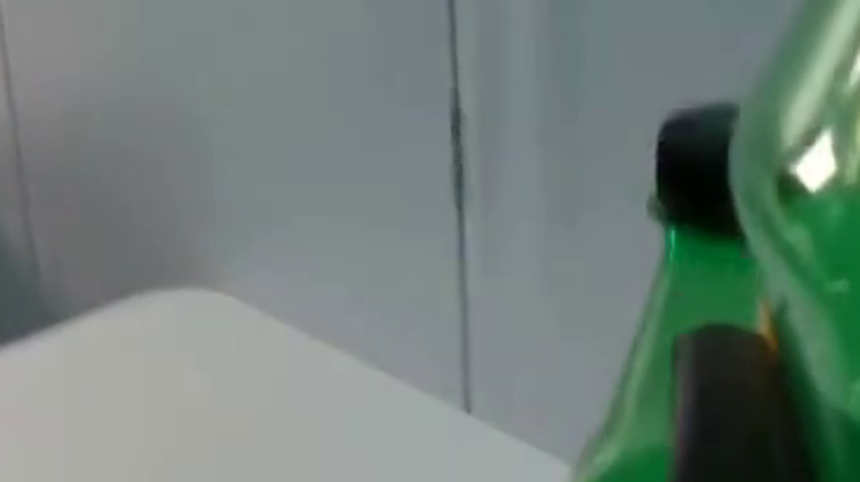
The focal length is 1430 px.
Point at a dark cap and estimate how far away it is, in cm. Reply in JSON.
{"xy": [694, 196], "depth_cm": 24.5}
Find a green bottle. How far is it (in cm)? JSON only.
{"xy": [706, 283], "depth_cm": 24.7}
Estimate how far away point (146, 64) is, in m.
0.737
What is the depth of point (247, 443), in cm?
62.8
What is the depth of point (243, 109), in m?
0.682
